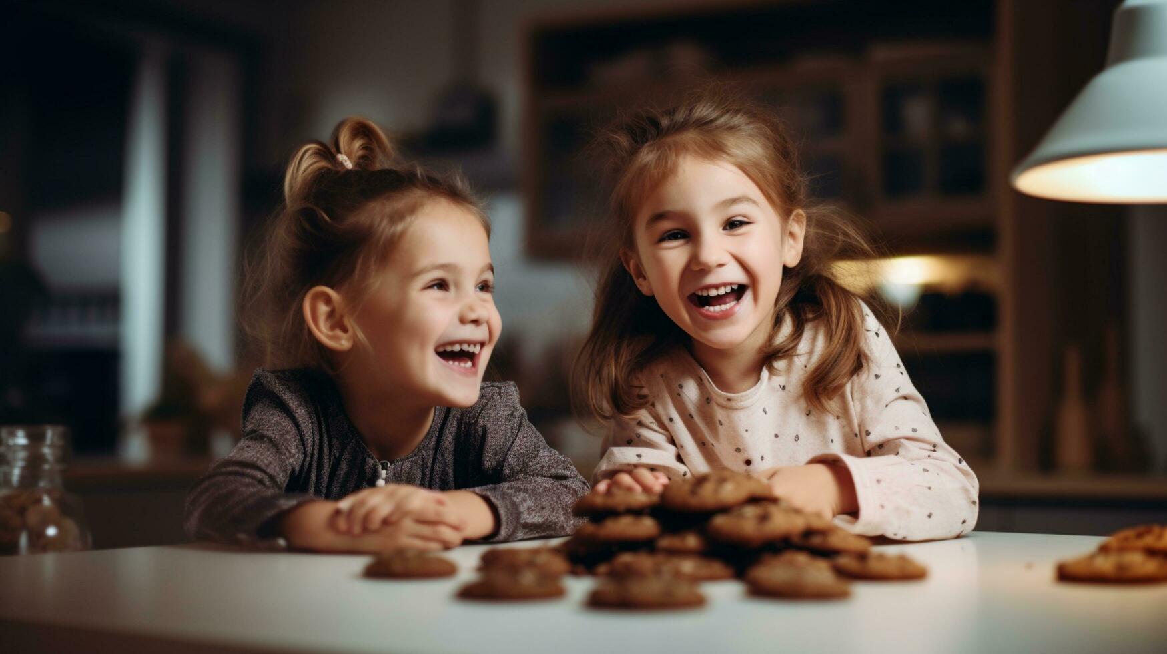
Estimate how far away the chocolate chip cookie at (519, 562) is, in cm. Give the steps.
Edge pixels: (480, 557), (569, 562)
Actual size ≈ 6.0 cm
Apparent size = √((569 − 480)² + (562 − 557)²) = 89 px
Focal length ≈ 1020 px
Depth = focal length × actual size ÷ apparent size = 1020 × 6.0 ÷ 89 = 68.8 cm
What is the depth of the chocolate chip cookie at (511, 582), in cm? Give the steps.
Edge pixels: (456, 592), (565, 588)
Actual size ≈ 6.5 cm
Apparent size = √((565 − 456)² + (592 − 588)²) = 109 px
Depth = focal length × actual size ÷ apparent size = 1020 × 6.5 ÷ 109 = 60.8 cm
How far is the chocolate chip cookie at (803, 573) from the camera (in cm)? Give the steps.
Edge pixels: (743, 580), (847, 581)
Actual size ≈ 6.2 cm
Apparent size = √((847 − 743)² + (581 − 580)²) = 104 px
Depth = focal length × actual size ÷ apparent size = 1020 × 6.2 ÷ 104 = 60.8 cm
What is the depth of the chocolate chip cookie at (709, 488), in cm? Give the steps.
Edge pixels: (659, 505), (763, 481)
Actual size ≈ 7.7 cm
Apparent size = √((763 − 659)² + (505 − 481)²) = 107 px
Depth = focal length × actual size ÷ apparent size = 1020 × 7.7 ÷ 107 = 73.4 cm
